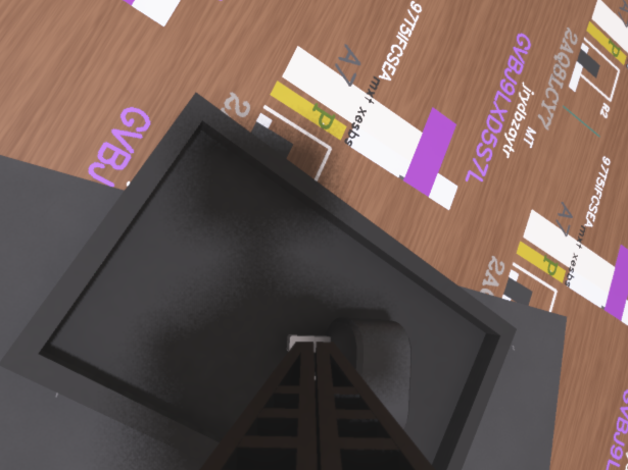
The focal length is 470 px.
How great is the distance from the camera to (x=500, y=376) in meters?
0.246

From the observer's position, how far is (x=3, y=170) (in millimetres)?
163

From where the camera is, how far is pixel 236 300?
190 mm

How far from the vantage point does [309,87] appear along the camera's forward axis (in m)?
0.215

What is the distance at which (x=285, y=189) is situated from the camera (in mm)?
201

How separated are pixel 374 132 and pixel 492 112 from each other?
7.8 cm

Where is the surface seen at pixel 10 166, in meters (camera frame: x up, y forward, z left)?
(0.024, 0.164, 0.106)

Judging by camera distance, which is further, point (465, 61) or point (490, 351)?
point (465, 61)

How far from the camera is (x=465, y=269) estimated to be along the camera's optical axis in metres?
0.242

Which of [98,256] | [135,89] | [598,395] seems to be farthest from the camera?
[598,395]

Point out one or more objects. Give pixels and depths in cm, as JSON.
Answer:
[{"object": "charger", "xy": [374, 358], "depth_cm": 17.6}, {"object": "tray", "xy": [241, 297], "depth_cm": 19.1}]

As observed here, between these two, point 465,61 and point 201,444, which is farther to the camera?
point 465,61

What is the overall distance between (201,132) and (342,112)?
0.068 meters

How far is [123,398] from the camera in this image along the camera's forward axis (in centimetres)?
16.1

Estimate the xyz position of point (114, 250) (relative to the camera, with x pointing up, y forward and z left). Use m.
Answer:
(-0.006, 0.173, 0.073)

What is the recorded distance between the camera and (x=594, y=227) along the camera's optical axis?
28.5 cm

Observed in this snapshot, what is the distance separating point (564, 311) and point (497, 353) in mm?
67

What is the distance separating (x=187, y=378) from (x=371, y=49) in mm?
171
